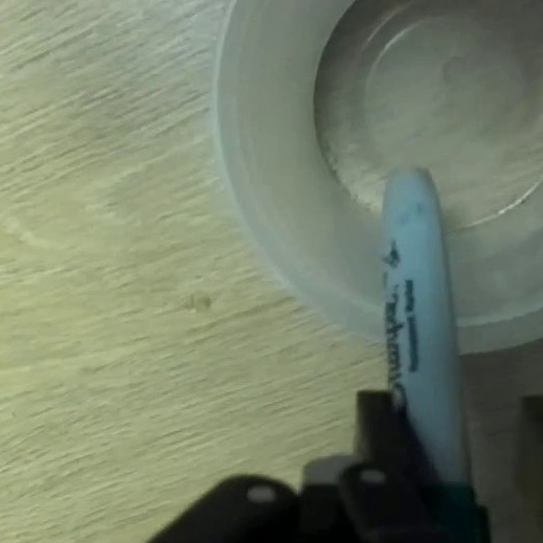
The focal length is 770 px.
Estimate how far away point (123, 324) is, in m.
0.280
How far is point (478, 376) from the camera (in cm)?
27.1
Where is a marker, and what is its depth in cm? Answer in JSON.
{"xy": [416, 271], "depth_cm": 17.6}
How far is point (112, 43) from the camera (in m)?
0.244
